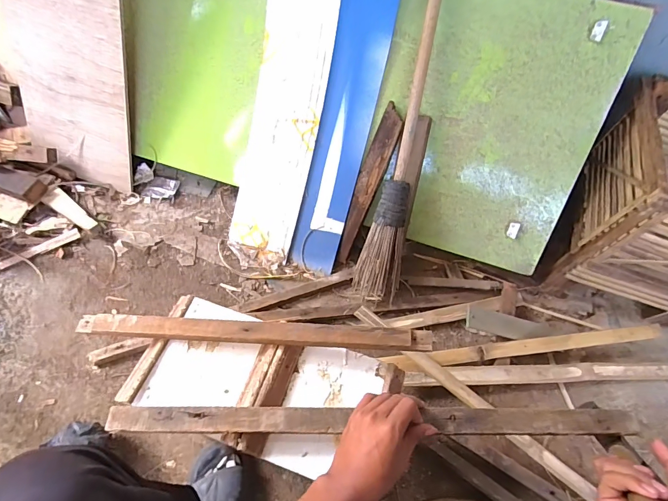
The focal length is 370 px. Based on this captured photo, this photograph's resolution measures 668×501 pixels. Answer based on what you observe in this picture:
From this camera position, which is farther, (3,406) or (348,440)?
(3,406)

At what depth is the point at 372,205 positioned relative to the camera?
925 mm

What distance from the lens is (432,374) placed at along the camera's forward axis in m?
0.804

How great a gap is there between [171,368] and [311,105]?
2.140 feet

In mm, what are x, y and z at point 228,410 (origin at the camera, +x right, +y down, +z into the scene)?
(-135, 205, 473)

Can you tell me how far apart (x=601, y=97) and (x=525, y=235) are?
31.1cm

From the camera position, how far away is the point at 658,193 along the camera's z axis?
24.14 inches

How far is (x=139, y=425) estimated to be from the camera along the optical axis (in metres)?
0.462

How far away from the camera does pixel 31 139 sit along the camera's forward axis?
3.570 feet

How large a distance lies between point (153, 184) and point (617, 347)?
1318mm

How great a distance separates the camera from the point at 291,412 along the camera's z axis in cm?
47.2

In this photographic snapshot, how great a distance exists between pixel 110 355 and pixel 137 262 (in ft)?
0.836

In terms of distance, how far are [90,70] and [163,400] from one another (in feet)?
2.845

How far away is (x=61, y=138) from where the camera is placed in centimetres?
105.5

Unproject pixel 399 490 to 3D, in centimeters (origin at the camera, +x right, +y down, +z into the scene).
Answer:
(13.0, 47.8, 73.4)

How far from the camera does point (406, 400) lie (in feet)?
1.423

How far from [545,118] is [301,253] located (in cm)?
63.2

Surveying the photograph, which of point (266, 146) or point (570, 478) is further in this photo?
point (266, 146)

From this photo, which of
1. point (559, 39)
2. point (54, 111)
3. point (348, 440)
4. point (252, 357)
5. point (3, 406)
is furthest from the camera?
point (54, 111)

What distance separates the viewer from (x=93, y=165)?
1076mm

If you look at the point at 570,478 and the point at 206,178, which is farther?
the point at 206,178

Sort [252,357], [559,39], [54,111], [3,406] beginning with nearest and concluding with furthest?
1. [252,357]
2. [559,39]
3. [3,406]
4. [54,111]

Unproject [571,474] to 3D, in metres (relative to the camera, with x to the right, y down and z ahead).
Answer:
(0.472, 0.445, 0.733)
